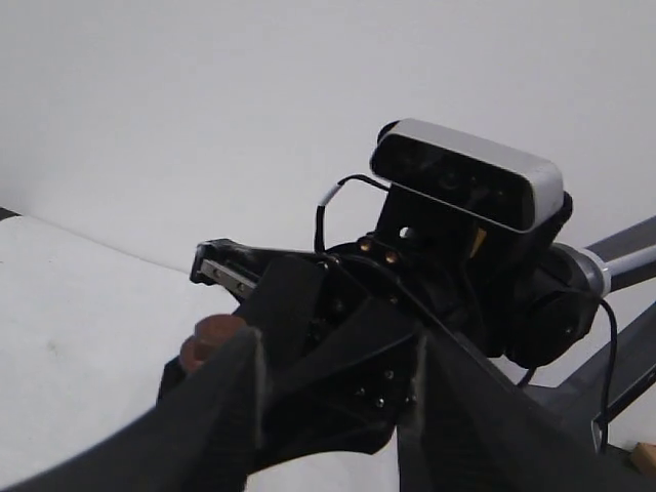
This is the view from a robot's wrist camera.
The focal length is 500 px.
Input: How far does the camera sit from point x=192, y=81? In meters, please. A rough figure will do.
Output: 0.58
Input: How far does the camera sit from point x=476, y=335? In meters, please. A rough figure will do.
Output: 0.22
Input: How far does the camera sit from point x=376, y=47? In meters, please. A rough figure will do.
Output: 0.53
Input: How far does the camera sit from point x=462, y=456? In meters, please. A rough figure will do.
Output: 0.09
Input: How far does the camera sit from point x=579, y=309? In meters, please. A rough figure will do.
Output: 0.28
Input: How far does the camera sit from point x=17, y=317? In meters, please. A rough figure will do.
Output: 0.54
